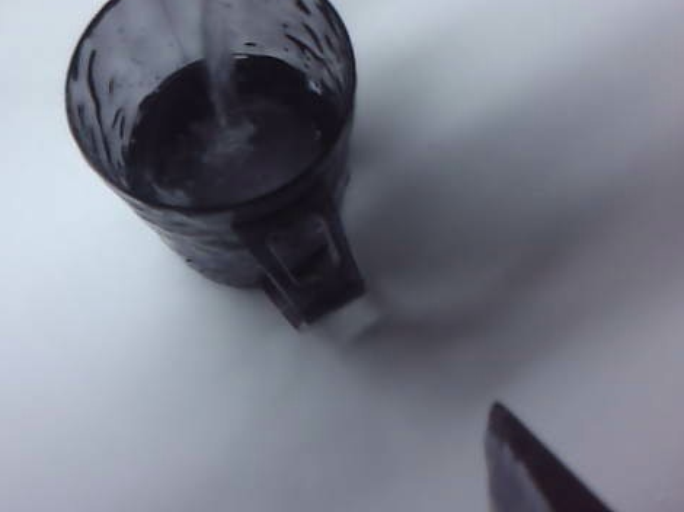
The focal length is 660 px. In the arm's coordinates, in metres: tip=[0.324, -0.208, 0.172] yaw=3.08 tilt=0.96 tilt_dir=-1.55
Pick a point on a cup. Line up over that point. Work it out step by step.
Cup: pixel (211, 112)
Going straight down, the gripper lands at: (305, 463)
Error right in the picture ≈ -0.033 m
Error up in the picture ≈ 0.116 m
Picture right, in the arm's axes = (cos(yaw), sin(yaw)) = (cos(3.08), sin(3.08)) = (-0.998, 0.062)
Picture up, in the arm's axes = (-sin(yaw), cos(yaw)) = (-0.062, -0.998)
Move = error right * picture right + error up * picture up = -0.033 * (-0.998, 0.062) + 0.116 * (-0.062, -0.998) = (0.026, -0.118) m
New position = tip + move = (0.324, -0.208) + (0.026, -0.118) = (0.350, -0.326) m
Distance to move = sqrt(0.026^2 + (-0.118)^2) = 0.121 m
Lined up before moving (within 0.02 m)? 0.121 >= 0.02, so no
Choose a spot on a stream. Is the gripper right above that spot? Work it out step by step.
Stream: pixel (207, 5)
Going straight down, the gripper lands at: (305, 463)
Error right in the picture ≈ -0.024 m
Error up in the picture ≈ 0.123 m
Picture right, in the arm's axes = (cos(yaw), sin(yaw)) = (cos(3.08), sin(3.08)) = (-0.998, 0.062)
Picture up, in the arm's axes = (-sin(yaw), cos(yaw)) = (-0.062, -0.998)
Move = error right * picture right + error up * picture up = -0.024 * (-0.998, 0.062) + 0.123 * (-0.062, -0.998) = (0.016, -0.124) m
New position = tip + move = (0.324, -0.208) + (0.016, -0.124) = (0.340, -0.332) m
Distance to move = sqrt(0.016^2 + (-0.124)^2) = 0.125 m
Lined up (within 0.02 m)? 0.125 >= 0.02, so no
